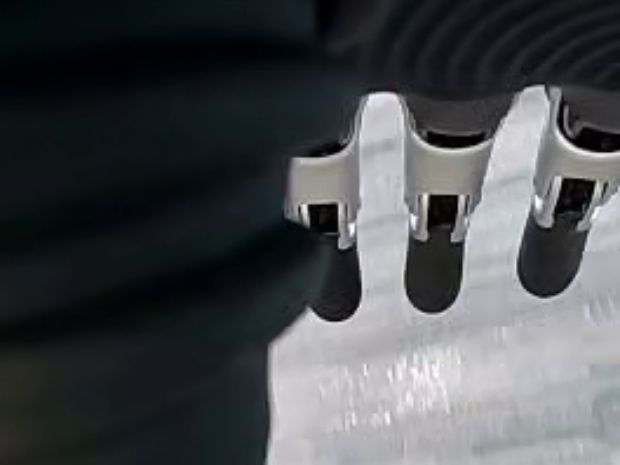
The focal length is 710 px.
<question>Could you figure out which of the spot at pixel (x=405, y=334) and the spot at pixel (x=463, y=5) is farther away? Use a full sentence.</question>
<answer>Between the spot at pixel (x=405, y=334) and the spot at pixel (x=463, y=5), the more distant from the lens is the spot at pixel (x=405, y=334).</answer>
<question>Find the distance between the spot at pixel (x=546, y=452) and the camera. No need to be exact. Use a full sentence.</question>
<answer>From the viewpoint of this photo, the spot at pixel (x=546, y=452) is 529mm away.</answer>
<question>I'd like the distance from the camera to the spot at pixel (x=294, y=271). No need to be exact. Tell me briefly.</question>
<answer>The camera depth at the spot at pixel (x=294, y=271) is 64mm.</answer>
